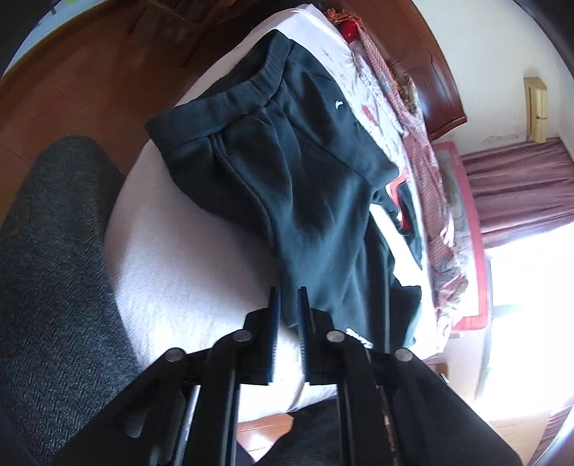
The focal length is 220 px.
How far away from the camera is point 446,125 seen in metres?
1.597

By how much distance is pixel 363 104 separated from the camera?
1.880 feet

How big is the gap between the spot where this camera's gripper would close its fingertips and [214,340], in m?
0.072

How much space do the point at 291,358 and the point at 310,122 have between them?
0.272 meters

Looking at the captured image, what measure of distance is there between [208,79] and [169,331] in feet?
0.795

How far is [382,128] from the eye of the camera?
2.194 ft

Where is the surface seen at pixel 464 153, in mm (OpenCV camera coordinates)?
(2187, -1087, 1904)

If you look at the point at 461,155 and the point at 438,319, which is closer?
the point at 438,319

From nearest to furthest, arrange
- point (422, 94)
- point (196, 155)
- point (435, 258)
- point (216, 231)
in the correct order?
point (196, 155), point (216, 231), point (435, 258), point (422, 94)

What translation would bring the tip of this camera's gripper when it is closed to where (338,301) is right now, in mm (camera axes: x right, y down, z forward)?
(57, 30, 99)

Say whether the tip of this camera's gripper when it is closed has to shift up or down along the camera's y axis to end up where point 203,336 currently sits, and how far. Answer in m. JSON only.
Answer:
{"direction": "down", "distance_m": 0.036}

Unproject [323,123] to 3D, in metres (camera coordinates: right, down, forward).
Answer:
(0.047, -0.153, 0.255)

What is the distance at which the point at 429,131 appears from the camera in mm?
1714

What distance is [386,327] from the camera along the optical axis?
0.340 meters

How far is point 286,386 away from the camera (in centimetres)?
19.4

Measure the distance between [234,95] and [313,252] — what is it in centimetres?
15.9

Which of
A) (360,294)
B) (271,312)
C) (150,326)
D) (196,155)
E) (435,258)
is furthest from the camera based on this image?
(435,258)

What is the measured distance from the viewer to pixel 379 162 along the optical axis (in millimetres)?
371

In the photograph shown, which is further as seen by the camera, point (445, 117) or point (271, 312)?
point (445, 117)

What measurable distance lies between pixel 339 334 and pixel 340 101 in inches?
15.65

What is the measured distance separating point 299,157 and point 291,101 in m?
0.081

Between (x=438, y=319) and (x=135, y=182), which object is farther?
(x=438, y=319)

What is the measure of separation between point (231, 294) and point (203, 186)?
86 millimetres

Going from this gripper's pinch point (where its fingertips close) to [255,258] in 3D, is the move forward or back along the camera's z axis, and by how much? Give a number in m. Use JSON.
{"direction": "forward", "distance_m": 0.061}

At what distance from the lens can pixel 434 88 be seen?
127.5cm

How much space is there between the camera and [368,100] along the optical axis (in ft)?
2.114

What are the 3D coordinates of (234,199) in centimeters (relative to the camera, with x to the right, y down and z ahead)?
(-3.8, -3.0, 15.2)
